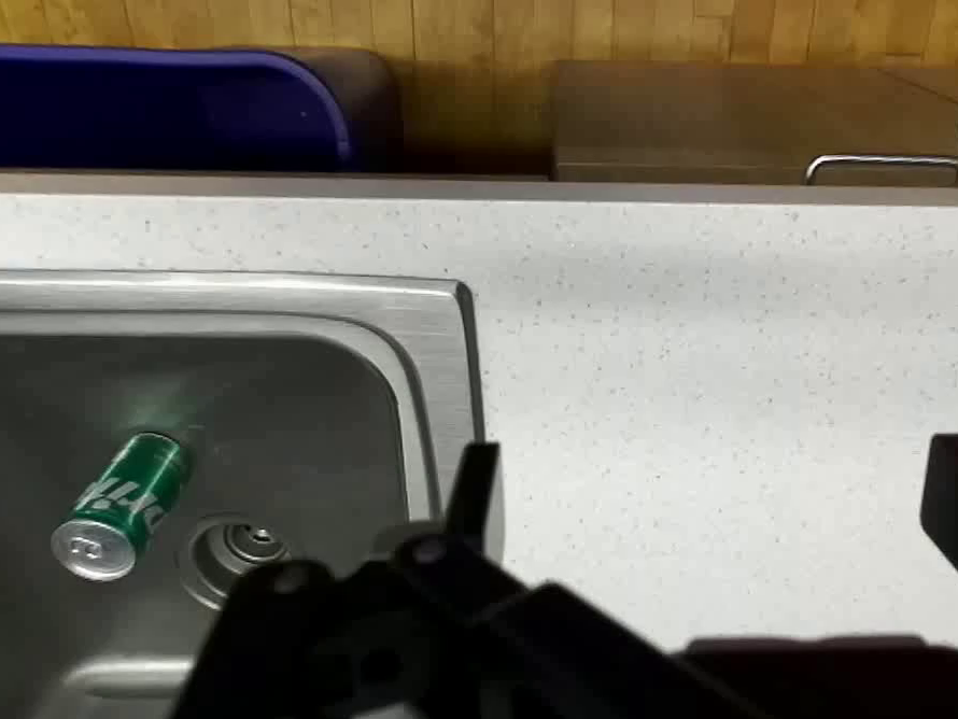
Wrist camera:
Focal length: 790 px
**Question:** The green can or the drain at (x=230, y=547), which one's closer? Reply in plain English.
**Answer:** Of the drain at (x=230, y=547) and the green can, the shallower in depth is the green can.

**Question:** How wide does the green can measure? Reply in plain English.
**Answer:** The green can is approximately 53 millimeters in width.

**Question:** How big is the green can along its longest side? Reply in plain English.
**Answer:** The physical length of the green can comes to roughly 115 millimeters.

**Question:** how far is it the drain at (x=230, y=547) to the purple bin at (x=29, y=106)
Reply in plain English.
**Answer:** Straight-line distance, the drain at (x=230, y=547) to the purple bin at (x=29, y=106): 491 millimeters.

